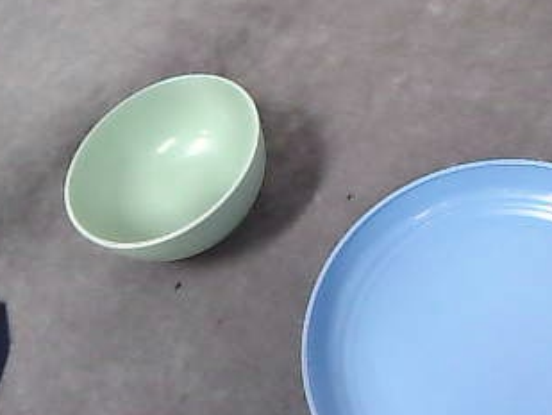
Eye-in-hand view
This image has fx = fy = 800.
(1) Relative to the camera, is the bowl at (165,170) farther off than the point at (100,401)? Answer yes or no.
Solution: yes
(2) With the point at (147,303) as zero, what's the depth of the point at (181,52)? Report lengths in meters. Reply in plain English.
Solution: Close to 0.130 m.
(3) how far apart the plate at (511,351) and the bowl at (165,170)
Report lengths in meters. Reply in plain English.
Solution: Looks like 0.276 m.
(4) depth from camera for the plate at (511,351)
Report lengths in meters. Reply in plain English.
Solution: 0.412 m or so.
(5) Find the distance between the point at (145,299) and the camera. Report lengths in meters. Reply in plain English.
Solution: I'd estimate 0.519 m.
(6) Give the depth of the point at (70,81) relative to the camera. Report lengths in meters. Reply in plain English.
Solution: It's roughly 0.677 m from the lens.
(7) How far into the scene is the point at (381,211), counting from the camera? Report lengths in meters. Reply in plain English.
Solution: That's 0.464 m.
